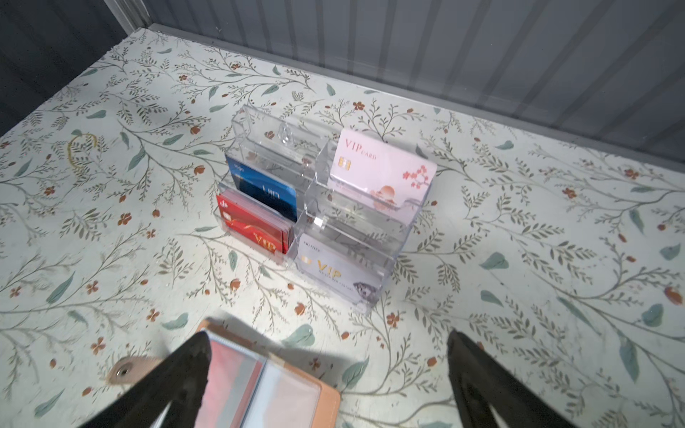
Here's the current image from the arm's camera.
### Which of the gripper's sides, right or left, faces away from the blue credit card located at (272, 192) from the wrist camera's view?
right

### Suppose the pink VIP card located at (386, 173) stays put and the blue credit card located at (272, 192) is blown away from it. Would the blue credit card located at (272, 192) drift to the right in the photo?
no

